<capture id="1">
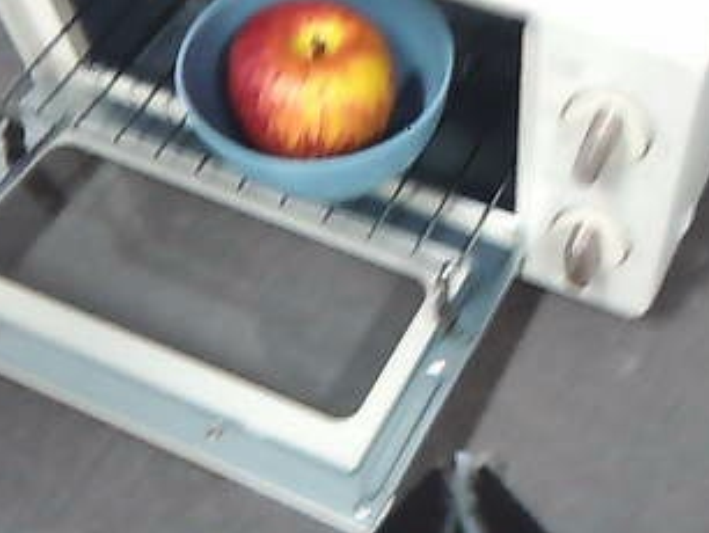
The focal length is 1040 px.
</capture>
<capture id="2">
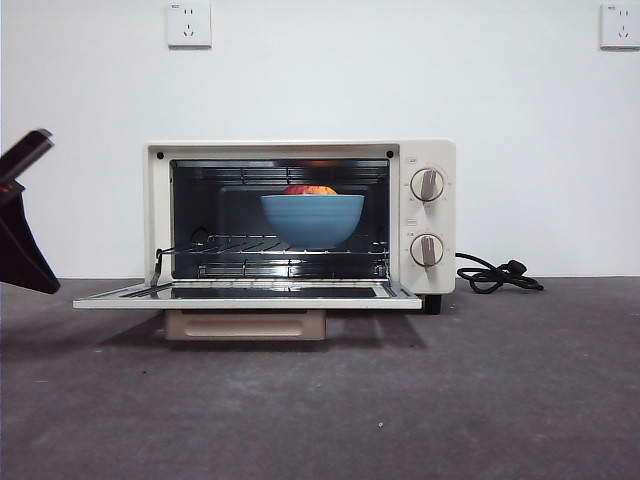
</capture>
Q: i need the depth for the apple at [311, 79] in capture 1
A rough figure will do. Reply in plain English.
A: It's 44cm away.
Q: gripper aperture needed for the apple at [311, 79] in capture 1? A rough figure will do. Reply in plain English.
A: It measures about 7cm.
